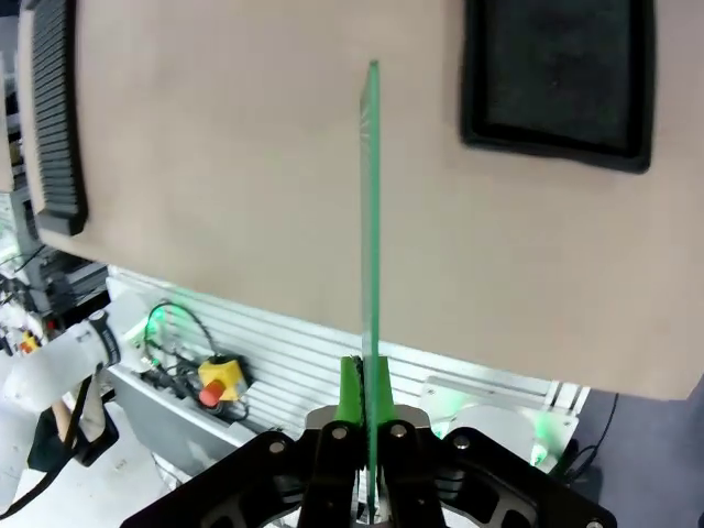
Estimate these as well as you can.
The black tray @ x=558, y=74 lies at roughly 0.225 meters from the camera.
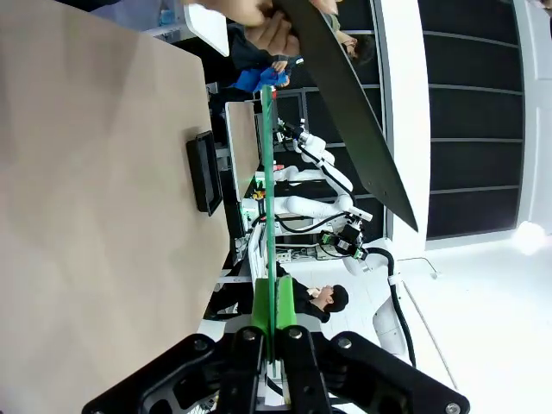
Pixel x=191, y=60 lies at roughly 0.703 meters from the camera.
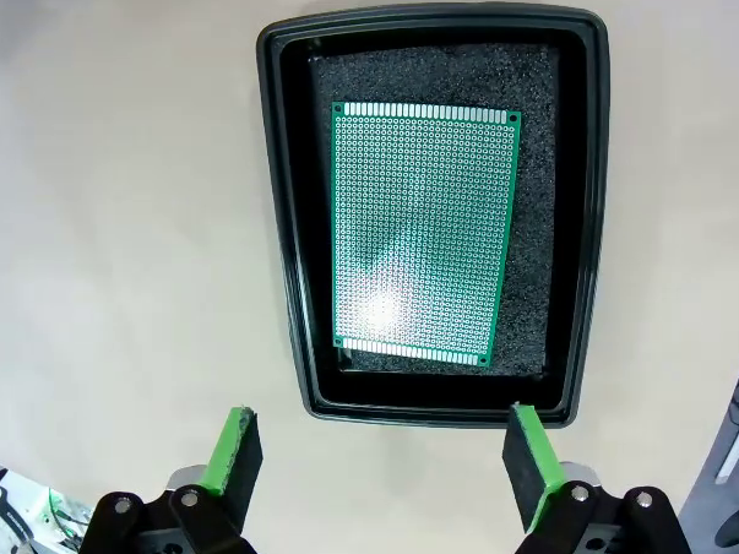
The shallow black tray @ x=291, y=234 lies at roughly 0.193 meters from the camera.
